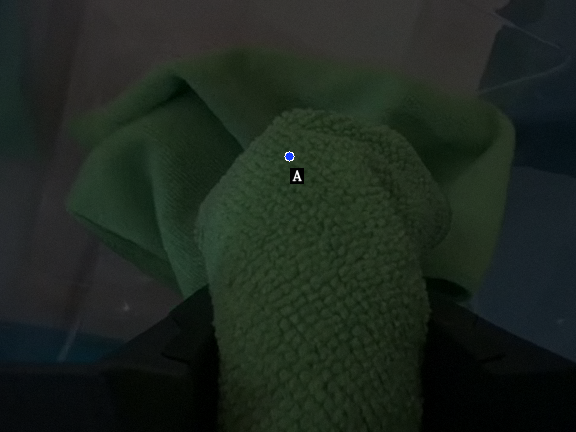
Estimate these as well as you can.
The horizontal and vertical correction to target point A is 8 mm to the left and 40 mm up.
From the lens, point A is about 78 mm away.
